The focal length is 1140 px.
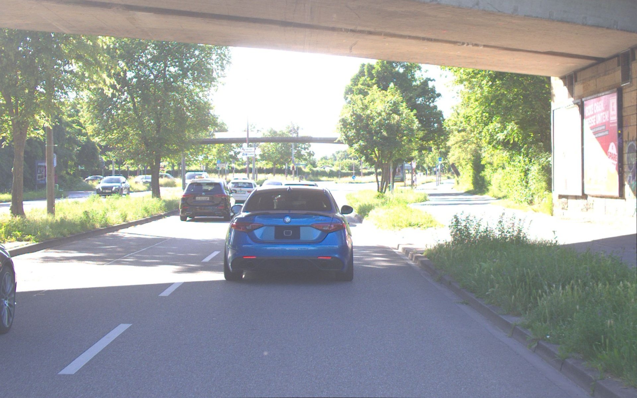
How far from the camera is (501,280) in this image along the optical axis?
13024mm

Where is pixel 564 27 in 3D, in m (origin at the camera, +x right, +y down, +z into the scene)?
(5.21, -3.49, 23.83)

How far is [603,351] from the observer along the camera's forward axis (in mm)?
8461

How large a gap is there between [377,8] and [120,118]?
33179 mm

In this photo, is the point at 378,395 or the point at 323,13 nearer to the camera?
the point at 378,395

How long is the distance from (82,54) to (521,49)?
1315cm

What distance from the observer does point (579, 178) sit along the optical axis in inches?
1347

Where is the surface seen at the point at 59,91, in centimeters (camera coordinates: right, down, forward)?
(-756, -301, 3339)

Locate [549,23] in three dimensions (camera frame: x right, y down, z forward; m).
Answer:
(4.76, -3.47, 23.18)

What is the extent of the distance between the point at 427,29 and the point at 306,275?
9.86 meters

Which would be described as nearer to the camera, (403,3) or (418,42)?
(403,3)

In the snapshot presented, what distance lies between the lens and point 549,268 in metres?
12.0

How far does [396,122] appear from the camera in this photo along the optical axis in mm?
61714

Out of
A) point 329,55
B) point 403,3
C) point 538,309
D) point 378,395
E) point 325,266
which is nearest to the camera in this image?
point 378,395

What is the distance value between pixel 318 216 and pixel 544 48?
1385 cm

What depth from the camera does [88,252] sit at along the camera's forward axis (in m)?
22.7

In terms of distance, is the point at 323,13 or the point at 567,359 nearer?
the point at 567,359

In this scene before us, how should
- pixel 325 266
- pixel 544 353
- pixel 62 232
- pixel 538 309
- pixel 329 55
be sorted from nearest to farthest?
pixel 544 353, pixel 538 309, pixel 325 266, pixel 62 232, pixel 329 55

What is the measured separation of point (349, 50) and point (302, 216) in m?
12.8

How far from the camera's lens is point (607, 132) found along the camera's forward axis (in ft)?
100

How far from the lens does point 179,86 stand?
5223 centimetres

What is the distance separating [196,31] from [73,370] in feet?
50.8

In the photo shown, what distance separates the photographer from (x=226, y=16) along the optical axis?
22138mm
